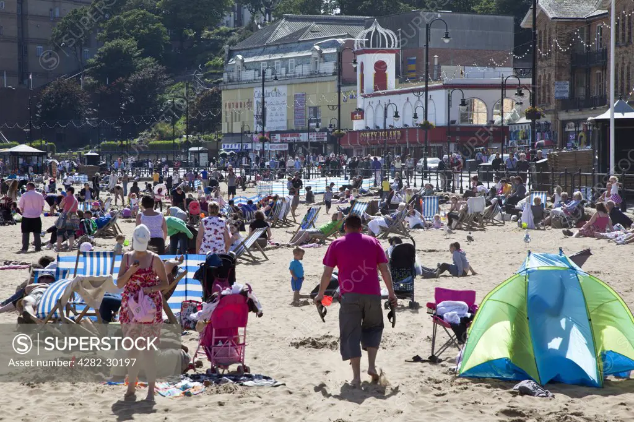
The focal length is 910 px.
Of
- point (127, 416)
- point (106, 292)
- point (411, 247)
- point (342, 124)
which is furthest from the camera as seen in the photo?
point (342, 124)

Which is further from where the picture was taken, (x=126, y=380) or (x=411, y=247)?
(x=411, y=247)

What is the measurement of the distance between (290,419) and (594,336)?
2852 millimetres

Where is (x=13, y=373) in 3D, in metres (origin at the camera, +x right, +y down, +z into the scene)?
(-2.74, 1.47, 8.23)

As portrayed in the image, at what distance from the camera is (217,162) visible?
65750mm

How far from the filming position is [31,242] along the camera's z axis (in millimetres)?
18938

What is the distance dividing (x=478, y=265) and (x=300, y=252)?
4.06m

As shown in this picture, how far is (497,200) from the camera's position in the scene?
74.9ft

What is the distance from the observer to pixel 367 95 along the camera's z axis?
2554 inches

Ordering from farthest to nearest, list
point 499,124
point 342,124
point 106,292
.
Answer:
1. point 342,124
2. point 499,124
3. point 106,292

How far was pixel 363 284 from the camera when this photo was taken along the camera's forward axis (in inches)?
301

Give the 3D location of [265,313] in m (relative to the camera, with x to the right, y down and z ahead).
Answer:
(-0.63, 1.26, 11.19)

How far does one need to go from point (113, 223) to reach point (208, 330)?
1227 centimetres

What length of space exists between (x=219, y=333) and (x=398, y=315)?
321cm

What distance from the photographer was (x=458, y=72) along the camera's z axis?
66.8 meters

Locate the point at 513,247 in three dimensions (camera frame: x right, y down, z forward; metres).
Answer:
(3.77, 0.71, 17.50)

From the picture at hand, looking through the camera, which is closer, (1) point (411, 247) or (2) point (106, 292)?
(2) point (106, 292)

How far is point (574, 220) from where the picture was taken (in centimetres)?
2092

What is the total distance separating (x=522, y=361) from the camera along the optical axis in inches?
312

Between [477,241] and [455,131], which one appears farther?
[455,131]

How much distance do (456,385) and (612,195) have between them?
48.1 feet

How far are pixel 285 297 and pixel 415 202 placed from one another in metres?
11.7

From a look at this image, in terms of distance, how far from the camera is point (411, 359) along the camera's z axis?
8.75 m
